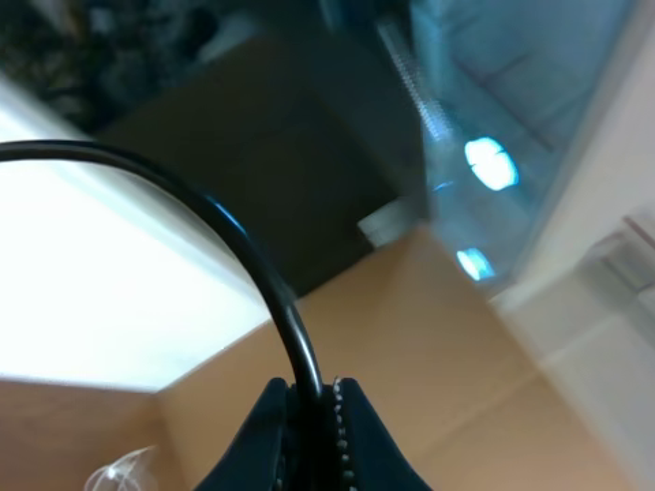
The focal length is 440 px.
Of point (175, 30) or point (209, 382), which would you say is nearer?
point (209, 382)

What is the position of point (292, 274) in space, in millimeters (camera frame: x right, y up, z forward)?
(-80, -67, 1009)

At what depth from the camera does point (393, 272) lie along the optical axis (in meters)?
1.037

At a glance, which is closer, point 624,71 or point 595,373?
point 624,71

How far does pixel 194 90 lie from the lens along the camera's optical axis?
122.1 centimetres

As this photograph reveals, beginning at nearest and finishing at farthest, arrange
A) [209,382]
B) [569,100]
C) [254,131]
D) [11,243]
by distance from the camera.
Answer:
1. [11,243]
2. [209,382]
3. [254,131]
4. [569,100]

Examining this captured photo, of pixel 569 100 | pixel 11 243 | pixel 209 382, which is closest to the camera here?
pixel 11 243

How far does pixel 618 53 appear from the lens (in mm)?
996

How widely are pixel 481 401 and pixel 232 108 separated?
92.1 centimetres

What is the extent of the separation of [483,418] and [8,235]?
86.6 cm

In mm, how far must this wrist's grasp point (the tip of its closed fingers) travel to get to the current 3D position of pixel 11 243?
530

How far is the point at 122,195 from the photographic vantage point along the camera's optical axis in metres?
0.538

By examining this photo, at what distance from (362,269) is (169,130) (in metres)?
0.641

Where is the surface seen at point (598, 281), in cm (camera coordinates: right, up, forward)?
(207.6, -27.7, 344.1)

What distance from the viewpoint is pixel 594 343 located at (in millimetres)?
3324

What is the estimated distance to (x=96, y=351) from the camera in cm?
77.0

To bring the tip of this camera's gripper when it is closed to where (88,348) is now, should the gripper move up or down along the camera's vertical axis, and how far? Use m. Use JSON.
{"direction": "down", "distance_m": 0.145}

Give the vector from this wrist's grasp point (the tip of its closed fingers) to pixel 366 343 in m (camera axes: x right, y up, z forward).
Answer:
(0.090, -0.184, 0.899)

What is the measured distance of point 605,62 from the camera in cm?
104.4

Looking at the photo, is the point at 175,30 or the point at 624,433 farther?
the point at 624,433

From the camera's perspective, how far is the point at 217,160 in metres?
1.107

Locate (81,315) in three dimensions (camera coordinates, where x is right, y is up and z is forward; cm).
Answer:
(-37.8, -10.8, 66.4)

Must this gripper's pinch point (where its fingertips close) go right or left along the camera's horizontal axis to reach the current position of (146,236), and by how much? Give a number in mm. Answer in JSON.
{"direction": "left", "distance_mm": 245}

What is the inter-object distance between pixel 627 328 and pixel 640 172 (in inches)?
82.69

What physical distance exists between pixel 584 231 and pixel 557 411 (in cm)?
156.1

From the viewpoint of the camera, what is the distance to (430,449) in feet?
2.943

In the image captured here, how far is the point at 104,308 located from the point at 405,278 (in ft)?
2.072
